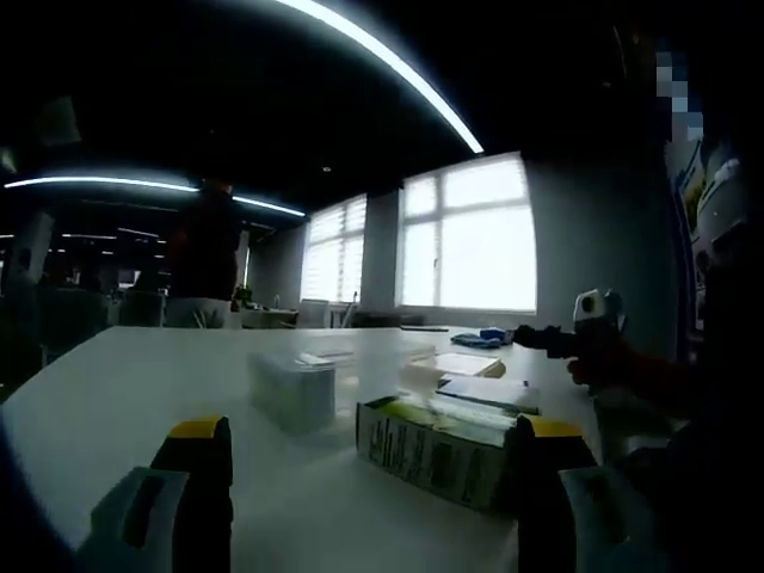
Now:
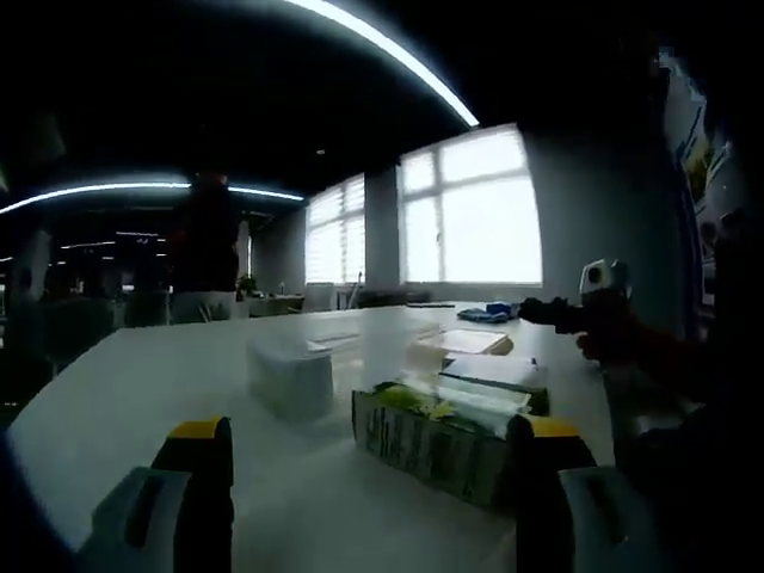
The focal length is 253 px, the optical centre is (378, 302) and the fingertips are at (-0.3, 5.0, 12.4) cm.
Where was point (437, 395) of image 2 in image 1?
[436, 410]
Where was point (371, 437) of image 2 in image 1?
[374, 448]
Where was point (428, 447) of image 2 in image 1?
[430, 457]
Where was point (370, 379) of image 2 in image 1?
[366, 395]
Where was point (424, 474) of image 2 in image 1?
[425, 483]
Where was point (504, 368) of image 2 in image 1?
[497, 389]
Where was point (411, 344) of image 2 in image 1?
[405, 365]
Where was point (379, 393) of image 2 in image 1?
[381, 406]
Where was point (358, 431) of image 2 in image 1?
[361, 442]
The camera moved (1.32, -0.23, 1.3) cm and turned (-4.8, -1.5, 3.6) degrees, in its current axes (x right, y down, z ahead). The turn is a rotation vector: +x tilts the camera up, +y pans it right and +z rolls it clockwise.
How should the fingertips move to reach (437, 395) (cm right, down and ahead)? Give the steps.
Match in image 1: (436, 410)
Lens distortion: too large to triangulate
Estimated depth ≈ 17.1 cm
Right of the camera ≈ 4.3 cm
Down from the camera ≈ 6.8 cm
Offset = (right, down, depth) − fingertips = (4.3, 6.8, 17.1) − (-0.3, 5.0, 12.4) = (4.6, 1.8, 4.7) cm
Would the fingertips close on that exact spot? no
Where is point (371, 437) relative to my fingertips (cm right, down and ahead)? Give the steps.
Match in image 1: (374, 448)
Lens distortion: significant, but it mostly cancels in the depth
Corrected for the turn = (374, 448) rotated by (4.8, 1.5, -3.6) degrees = (389, 421)
Parallax in x = 389 − 371 = 18 px
Pixels from centre = 389 − 378 = 11 px
Depth = (focal length × move right − pixels from centre × move ahead) ÷ parallax = (253 × 1.32 − 11 × 1.3) ÷ 18 = (333.96 − 14.3) ÷ 18 = 319.66 ÷ 18 = 17.8 cm
Right of the camera ≈ -0.5 cm
Down from the camera ≈ 10.6 cm
Offset = (right, down, depth) − fingertips = (-0.5, 10.6, 17.8) − (-0.3, 5.0, 12.4) = (-0.2, 5.6, 5.4) cm
Would the fingertips close on that exact spot? no
